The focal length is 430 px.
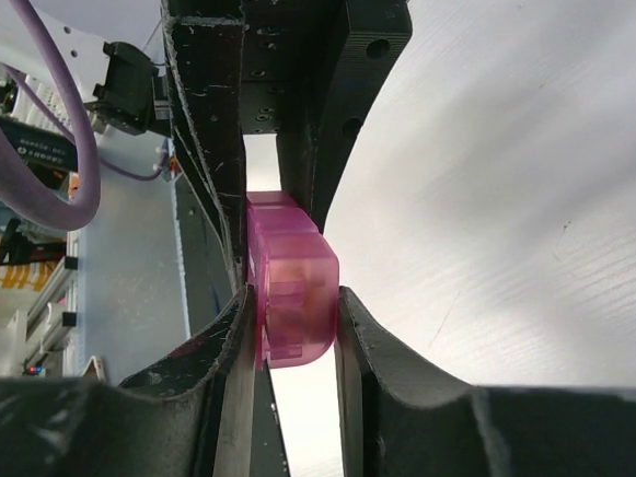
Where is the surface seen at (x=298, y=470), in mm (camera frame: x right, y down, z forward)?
(-16, 188, 343)

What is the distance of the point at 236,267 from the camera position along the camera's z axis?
178 mm

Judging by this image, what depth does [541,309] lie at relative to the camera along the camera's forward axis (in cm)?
23.8

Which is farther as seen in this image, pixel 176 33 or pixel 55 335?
pixel 55 335

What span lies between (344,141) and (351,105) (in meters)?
0.015

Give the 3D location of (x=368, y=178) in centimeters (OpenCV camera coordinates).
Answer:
(4.0, -4.8, 34.6)

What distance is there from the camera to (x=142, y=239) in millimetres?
635

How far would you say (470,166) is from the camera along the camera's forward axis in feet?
0.931

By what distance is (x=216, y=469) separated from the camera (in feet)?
0.211

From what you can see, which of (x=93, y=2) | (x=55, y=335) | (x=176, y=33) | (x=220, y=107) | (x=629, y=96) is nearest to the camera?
(x=176, y=33)

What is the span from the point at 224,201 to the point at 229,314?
0.060m

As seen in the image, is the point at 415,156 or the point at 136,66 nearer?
the point at 415,156

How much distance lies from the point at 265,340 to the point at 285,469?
0.946 feet

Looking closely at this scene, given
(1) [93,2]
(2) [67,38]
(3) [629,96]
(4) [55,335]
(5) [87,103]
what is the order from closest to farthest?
(3) [629,96]
(2) [67,38]
(5) [87,103]
(1) [93,2]
(4) [55,335]

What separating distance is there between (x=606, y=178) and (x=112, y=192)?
0.760 meters

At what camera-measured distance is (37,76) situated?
41.4cm

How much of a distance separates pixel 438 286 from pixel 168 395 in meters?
0.246

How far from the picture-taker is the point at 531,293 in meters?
0.243

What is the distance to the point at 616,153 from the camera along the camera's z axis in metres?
0.225

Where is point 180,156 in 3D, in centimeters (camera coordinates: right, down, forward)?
(-6.4, -3.8, 19.7)

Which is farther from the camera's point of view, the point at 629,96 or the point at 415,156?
the point at 415,156

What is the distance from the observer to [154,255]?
23.36 inches

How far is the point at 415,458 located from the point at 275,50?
0.459 feet
